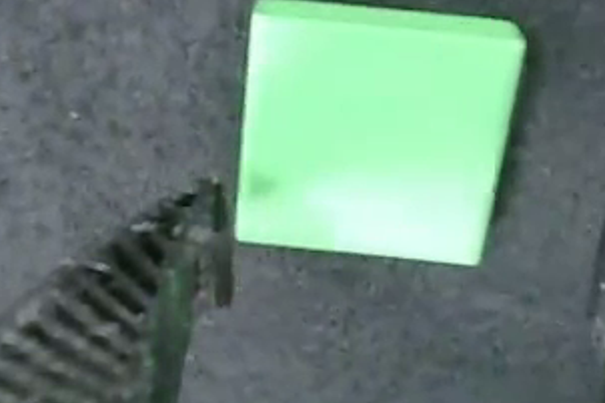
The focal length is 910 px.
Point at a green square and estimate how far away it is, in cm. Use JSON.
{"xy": [375, 107], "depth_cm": 12.5}
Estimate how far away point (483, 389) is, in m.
0.15
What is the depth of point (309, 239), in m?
0.13
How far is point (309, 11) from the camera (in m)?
0.12
